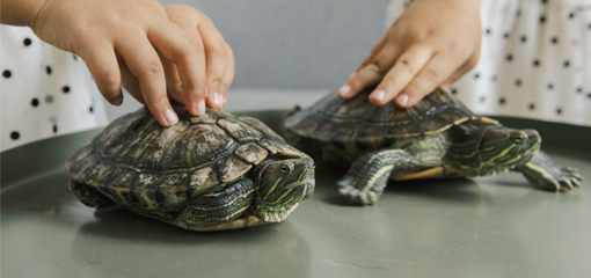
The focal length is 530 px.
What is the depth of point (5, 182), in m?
0.341
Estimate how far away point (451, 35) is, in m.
0.401
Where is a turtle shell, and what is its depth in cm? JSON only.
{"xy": [173, 158], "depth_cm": 28.2}
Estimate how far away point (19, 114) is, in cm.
36.8
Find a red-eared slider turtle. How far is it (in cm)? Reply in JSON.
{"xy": [417, 145], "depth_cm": 37.0}
